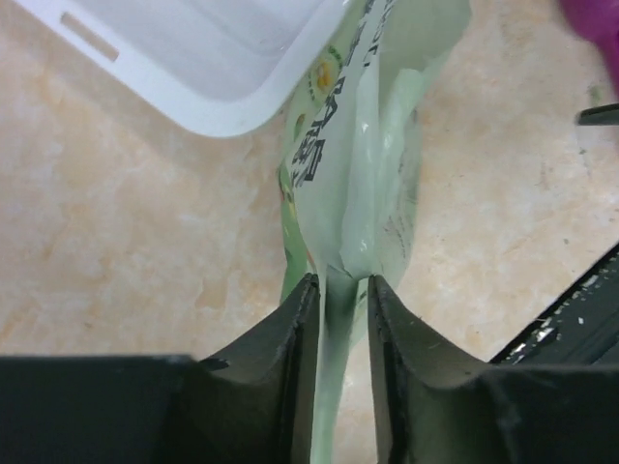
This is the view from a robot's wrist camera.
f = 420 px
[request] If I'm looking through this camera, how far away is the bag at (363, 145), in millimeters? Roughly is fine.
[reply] It's roughly 141mm from the lens.
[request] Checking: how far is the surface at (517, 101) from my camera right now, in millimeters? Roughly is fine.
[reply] The depth is 353mm.
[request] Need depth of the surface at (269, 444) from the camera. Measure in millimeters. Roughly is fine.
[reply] It's 64mm away.
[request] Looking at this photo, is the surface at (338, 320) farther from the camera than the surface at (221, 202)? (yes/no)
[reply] No.
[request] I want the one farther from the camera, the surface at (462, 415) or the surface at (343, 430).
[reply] the surface at (343, 430)
